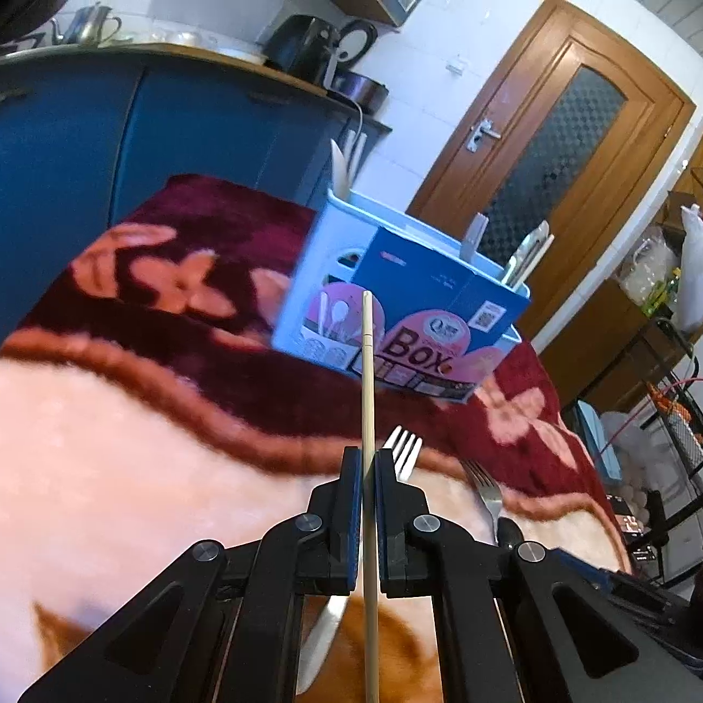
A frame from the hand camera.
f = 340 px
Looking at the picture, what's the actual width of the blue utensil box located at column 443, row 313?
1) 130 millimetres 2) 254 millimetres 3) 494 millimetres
1
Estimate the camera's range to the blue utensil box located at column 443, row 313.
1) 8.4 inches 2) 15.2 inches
1
